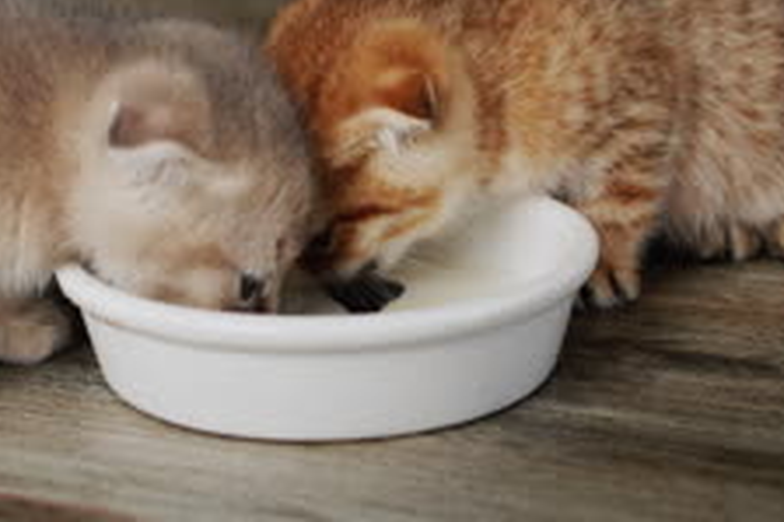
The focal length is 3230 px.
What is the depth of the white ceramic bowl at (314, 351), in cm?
81.8
